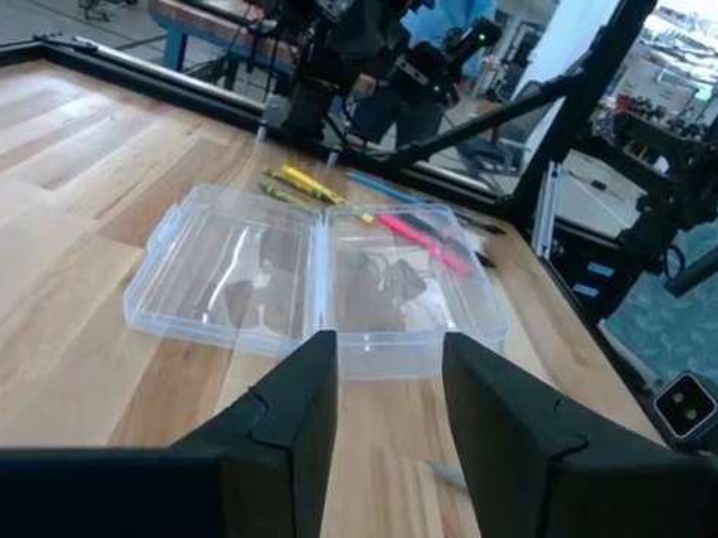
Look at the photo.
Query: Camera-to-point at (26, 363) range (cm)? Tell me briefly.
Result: Depth: 26.7 centimeters.
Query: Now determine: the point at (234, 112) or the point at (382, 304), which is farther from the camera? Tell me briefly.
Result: That would be the point at (234, 112).
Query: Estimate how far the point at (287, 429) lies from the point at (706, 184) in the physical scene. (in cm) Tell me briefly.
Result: Looks like 98.4 centimeters.
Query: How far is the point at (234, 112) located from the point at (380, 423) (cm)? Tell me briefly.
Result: Roughly 57.2 centimeters.
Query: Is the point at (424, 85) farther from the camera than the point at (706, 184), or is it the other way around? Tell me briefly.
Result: Farther: the point at (706, 184)
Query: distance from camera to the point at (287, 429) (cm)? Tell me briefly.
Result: The depth is 6.3 centimeters.
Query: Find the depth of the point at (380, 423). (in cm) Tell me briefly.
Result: Its depth is about 32.8 centimeters.
